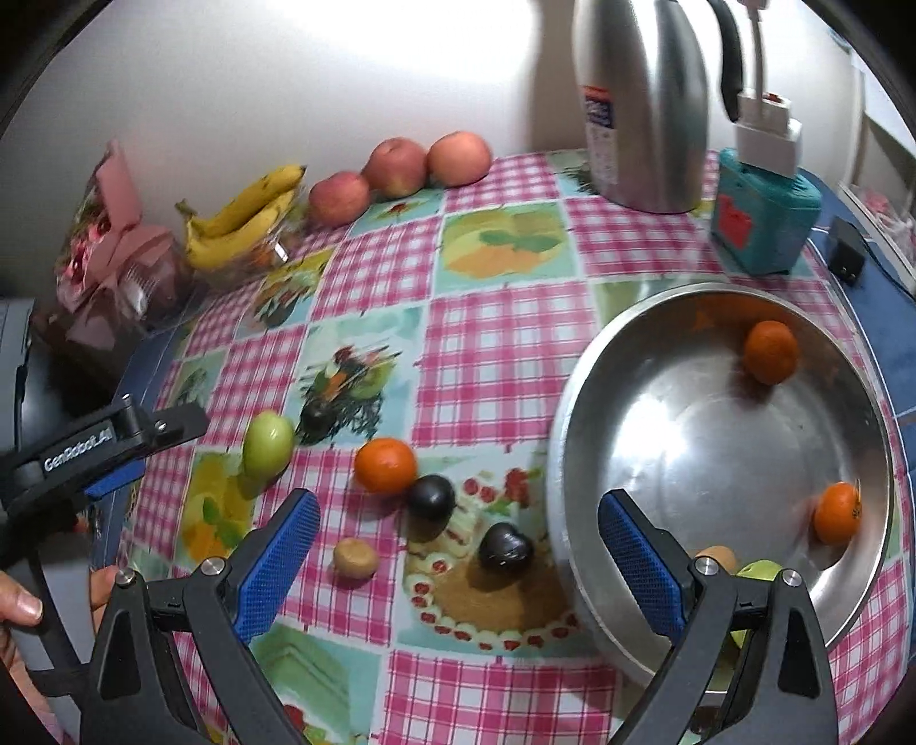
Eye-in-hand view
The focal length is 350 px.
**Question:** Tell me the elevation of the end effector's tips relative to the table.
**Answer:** 6.5 cm

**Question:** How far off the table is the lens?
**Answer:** 19.1 cm

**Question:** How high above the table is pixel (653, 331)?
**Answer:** 2.2 cm

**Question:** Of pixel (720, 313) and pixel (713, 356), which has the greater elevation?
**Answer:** pixel (720, 313)

